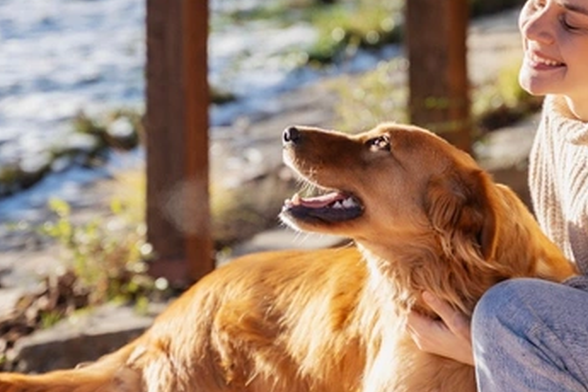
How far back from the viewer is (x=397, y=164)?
9.16ft

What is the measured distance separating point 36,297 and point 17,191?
262cm

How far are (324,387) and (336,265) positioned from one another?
0.96ft

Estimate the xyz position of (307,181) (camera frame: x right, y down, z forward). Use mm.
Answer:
(28, -30, 2873)

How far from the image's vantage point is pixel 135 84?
1000 cm

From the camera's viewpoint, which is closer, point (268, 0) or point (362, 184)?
point (362, 184)

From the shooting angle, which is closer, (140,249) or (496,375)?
(496,375)

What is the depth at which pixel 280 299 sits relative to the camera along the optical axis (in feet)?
10.5

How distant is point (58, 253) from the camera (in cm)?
677

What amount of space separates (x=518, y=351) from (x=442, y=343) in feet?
0.99

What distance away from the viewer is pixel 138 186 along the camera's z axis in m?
6.39

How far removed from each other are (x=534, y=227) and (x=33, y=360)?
7.93ft

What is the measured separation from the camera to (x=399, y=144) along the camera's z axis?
9.24 ft

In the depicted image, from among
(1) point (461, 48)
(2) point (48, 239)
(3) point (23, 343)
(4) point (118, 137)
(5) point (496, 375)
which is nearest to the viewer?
(5) point (496, 375)

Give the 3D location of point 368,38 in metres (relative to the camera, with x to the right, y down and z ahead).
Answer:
(0.55, -1.16, 10.21)

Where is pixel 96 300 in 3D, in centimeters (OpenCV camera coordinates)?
(-77, 41, 547)

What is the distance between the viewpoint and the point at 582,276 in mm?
2506

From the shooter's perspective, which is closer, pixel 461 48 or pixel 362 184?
pixel 362 184

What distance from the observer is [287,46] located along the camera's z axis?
34.1 feet

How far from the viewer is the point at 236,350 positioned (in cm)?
316

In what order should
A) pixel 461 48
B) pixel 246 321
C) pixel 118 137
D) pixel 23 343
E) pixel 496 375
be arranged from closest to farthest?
pixel 496 375 → pixel 246 321 → pixel 23 343 → pixel 461 48 → pixel 118 137

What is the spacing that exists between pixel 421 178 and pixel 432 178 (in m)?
0.02

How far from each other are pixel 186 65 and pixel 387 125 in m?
2.44
